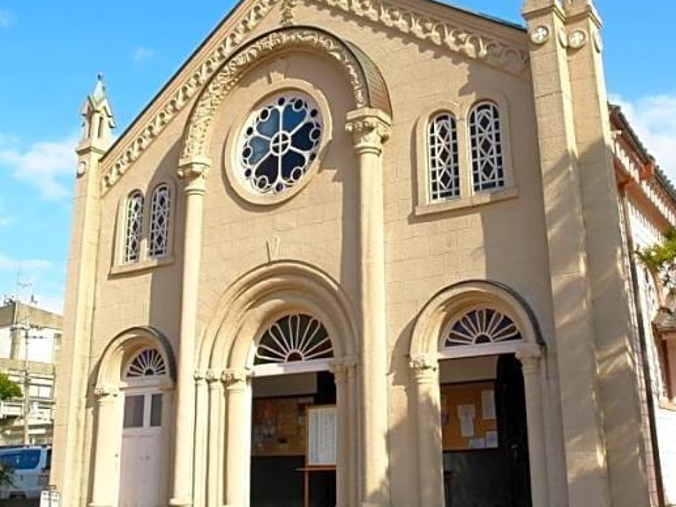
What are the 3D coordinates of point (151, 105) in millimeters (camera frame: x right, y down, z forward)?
(-4170, -3330, 18472)

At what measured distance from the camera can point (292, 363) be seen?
597 inches

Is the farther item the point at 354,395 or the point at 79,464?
the point at 79,464

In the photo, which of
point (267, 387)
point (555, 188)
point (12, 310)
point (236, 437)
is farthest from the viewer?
point (12, 310)

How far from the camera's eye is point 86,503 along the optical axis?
17.1 m

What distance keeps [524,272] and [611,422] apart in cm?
256

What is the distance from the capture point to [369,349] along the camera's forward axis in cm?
1348

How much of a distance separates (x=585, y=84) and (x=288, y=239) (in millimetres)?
6041

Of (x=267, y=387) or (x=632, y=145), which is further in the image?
(x=267, y=387)

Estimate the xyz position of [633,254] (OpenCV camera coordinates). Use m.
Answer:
(5.09, 0.02, 13.78)

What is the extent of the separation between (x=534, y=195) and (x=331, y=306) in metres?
4.09

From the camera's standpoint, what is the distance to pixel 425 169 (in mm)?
14034

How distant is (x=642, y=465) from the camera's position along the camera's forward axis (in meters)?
11.3

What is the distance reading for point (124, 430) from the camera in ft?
56.7

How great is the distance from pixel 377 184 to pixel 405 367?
10.7 ft

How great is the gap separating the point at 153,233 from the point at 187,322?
2.83m

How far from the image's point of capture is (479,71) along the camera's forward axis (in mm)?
13794

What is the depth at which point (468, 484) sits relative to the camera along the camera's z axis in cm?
1625

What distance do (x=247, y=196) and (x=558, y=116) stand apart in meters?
6.44

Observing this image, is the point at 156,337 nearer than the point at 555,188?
No

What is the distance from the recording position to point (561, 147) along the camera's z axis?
12391mm

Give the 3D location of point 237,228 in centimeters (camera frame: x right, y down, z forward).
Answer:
(-196, -51, 1616)

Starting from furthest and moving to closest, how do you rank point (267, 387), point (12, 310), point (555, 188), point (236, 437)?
point (12, 310) → point (267, 387) → point (236, 437) → point (555, 188)
